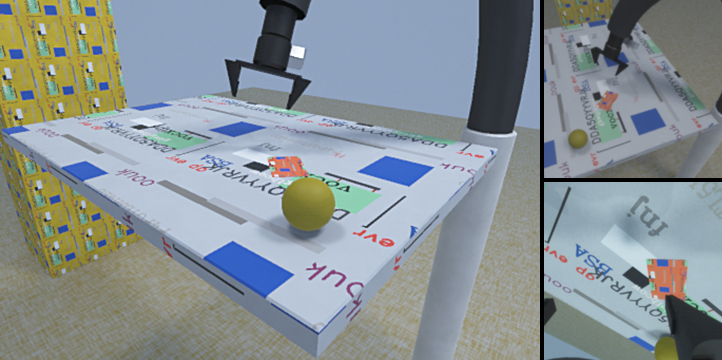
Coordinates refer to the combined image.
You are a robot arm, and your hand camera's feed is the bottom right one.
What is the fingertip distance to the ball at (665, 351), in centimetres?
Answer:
Approximately 23.2 cm.
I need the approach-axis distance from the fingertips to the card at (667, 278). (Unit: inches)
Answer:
Still 3.4 in.
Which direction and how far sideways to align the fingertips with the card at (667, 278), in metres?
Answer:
0.061 m right, more or less.
